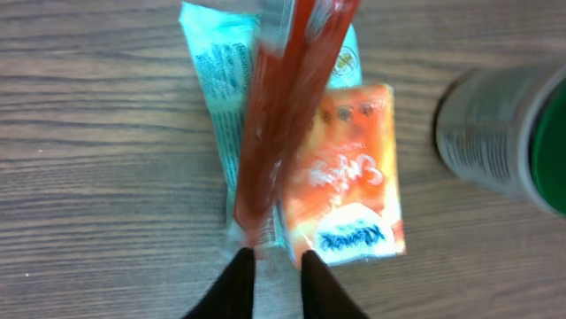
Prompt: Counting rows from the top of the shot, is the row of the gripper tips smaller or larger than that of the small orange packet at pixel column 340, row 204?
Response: The row number is larger for the gripper tips.

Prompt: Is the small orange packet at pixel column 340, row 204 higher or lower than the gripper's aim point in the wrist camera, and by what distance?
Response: Jog 0.2 centimeters up.

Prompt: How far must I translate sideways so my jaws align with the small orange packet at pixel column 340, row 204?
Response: From here, 2.6 centimeters right.

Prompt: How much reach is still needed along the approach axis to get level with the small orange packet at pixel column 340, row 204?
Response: About 3.2 centimeters along the axis.

